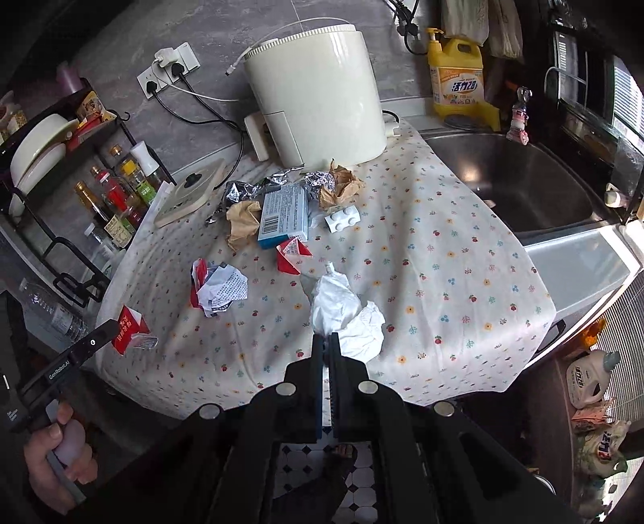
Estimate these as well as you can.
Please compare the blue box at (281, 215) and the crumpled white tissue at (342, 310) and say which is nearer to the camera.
the crumpled white tissue
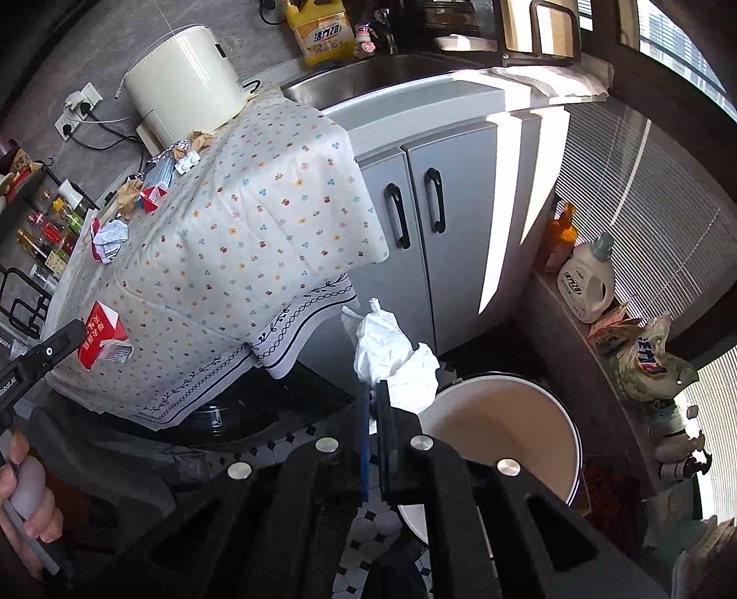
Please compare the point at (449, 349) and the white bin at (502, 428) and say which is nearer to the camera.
the white bin at (502, 428)
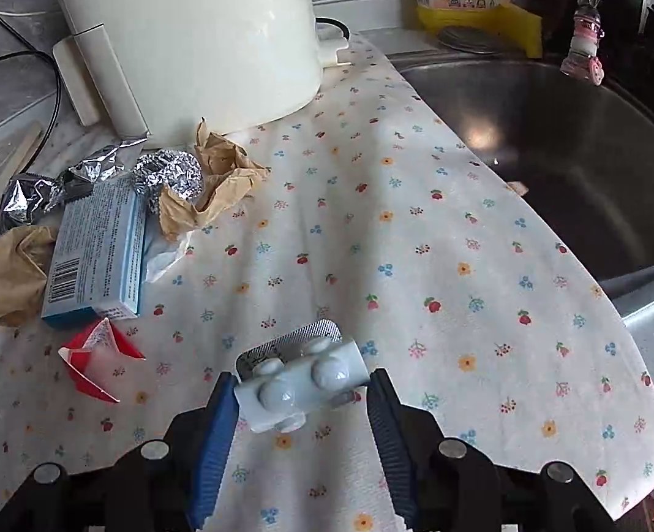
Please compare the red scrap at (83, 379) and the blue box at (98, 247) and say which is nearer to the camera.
the red scrap
